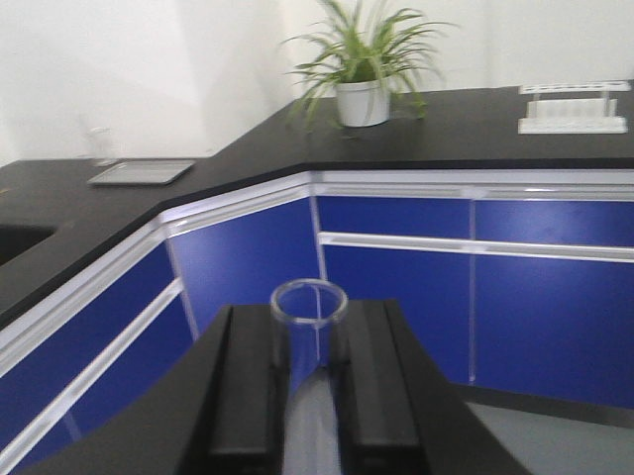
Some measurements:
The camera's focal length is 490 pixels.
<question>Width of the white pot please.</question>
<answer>0.14m.</answer>
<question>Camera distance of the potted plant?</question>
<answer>1.32m.</answer>
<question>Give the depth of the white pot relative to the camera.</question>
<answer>1.36m.</answer>
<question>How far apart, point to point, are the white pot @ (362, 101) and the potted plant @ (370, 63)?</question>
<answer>0.10m.</answer>
